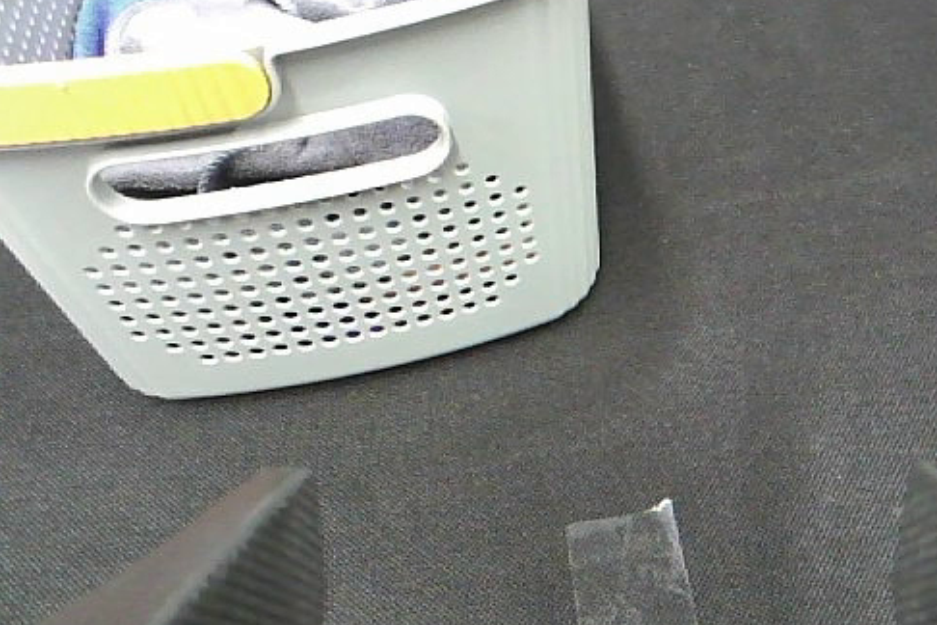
### What side-to-side motion aligns the claw with the basket @ <382, 249>? (in inches)
That's 3.4 inches left.

